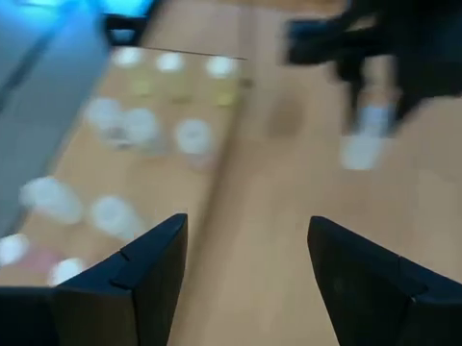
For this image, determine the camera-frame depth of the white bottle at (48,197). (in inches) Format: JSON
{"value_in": 11.7}
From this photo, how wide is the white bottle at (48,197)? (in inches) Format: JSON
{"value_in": 1.4}
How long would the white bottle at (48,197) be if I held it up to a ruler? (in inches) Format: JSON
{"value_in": 2.4}
